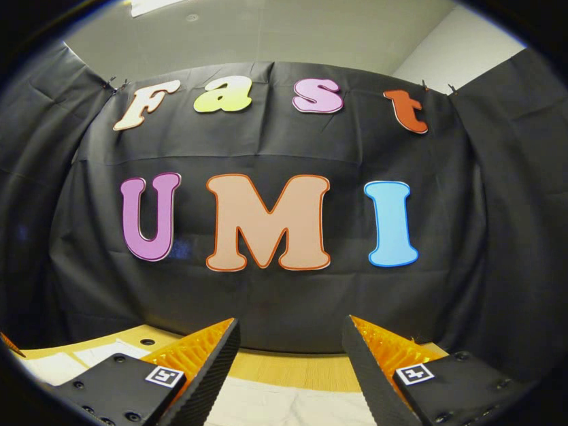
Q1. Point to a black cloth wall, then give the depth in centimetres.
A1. (277, 146), 59.6 centimetres

